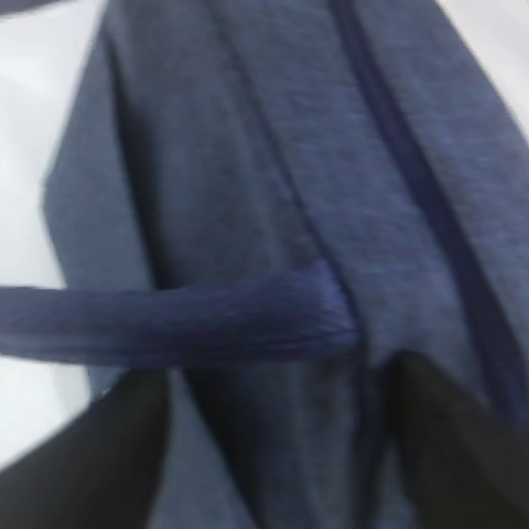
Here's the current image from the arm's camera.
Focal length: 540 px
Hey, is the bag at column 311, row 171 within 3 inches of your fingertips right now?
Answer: Yes.
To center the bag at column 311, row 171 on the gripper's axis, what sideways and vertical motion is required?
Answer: Right 0.3 inches, then up 1.7 inches.
